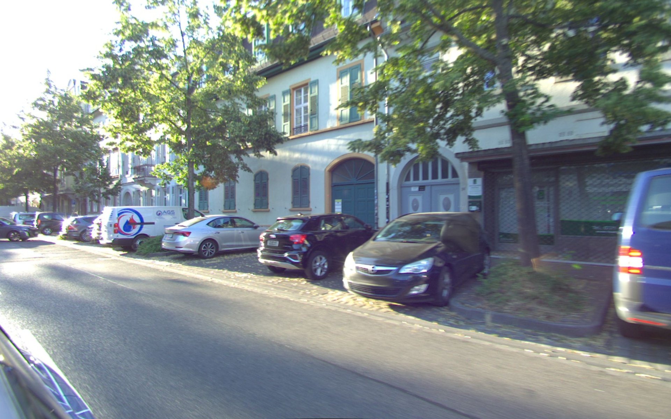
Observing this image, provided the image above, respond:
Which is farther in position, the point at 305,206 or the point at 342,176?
the point at 305,206

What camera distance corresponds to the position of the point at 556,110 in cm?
586

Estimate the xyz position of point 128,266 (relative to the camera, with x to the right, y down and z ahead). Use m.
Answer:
(-6.23, 1.77, 10.78)

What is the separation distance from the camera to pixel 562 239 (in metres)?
10.4

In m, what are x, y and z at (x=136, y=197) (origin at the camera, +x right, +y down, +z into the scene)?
(-17.49, -0.96, 31.55)

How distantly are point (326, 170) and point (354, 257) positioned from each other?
10.1 m

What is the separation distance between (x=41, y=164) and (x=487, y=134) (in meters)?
38.7

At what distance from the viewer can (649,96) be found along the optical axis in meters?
5.17

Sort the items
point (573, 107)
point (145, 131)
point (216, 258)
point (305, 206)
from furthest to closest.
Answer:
point (305, 206)
point (145, 131)
point (216, 258)
point (573, 107)

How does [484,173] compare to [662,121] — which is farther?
[484,173]

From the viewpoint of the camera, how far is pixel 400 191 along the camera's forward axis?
13.6m

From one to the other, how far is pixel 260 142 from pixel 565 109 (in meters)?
12.2

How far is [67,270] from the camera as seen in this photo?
10004 mm

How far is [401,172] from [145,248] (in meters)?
10.1

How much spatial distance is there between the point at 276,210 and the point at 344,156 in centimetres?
516

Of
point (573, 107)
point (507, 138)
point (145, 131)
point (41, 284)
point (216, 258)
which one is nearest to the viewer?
point (573, 107)

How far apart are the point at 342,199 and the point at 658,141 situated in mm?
10501

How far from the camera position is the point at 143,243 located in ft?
48.0

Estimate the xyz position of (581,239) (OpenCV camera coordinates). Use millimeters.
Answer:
(6837, 818, 9510)

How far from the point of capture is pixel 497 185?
11626 millimetres

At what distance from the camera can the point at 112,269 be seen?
33.8ft

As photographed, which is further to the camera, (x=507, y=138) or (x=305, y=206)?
(x=305, y=206)

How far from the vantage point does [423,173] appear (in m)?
13.1
